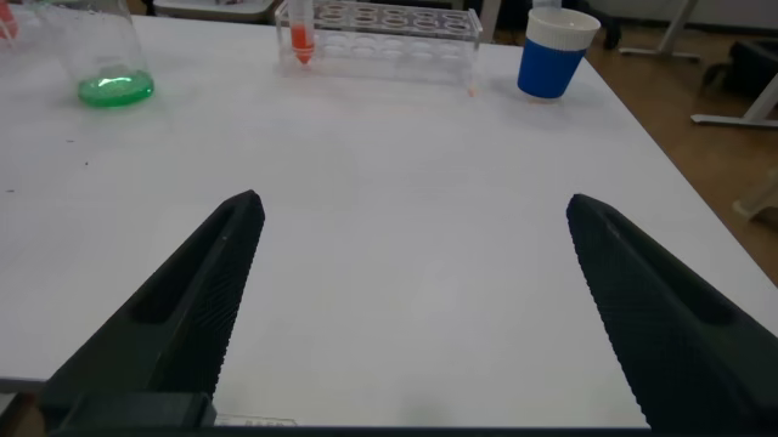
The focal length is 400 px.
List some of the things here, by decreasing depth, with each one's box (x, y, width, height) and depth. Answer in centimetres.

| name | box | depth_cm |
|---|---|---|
| clear test tube rack | [275, 0, 208, 92] | 51.1 |
| plastic centrifuge tube | [288, 0, 27, 64] | 44.9 |
| blue paper cup | [518, 7, 83, 91] | 42.4 |

